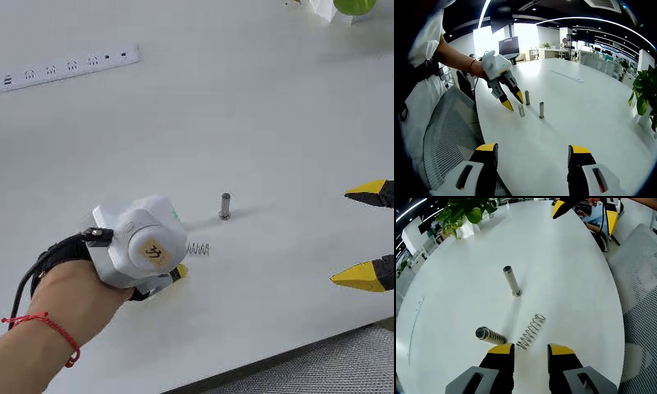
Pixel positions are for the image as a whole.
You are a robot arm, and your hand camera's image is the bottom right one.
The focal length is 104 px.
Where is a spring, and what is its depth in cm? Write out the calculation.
Location: (530, 331)
Edge pixels: (521, 348), (542, 315)
Apparent span = √((542 - 521)² + (348 - 315)²) = 39 px
True span ≈ 5.5 cm
Distance from the camera = focal length · true span / apparent span = 104 · 5.5 / 39 = 14.7 cm
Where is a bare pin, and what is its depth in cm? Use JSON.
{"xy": [512, 281], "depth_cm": 14.1}
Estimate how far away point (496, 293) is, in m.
0.182
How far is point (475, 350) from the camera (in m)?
0.134
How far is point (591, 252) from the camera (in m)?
0.210
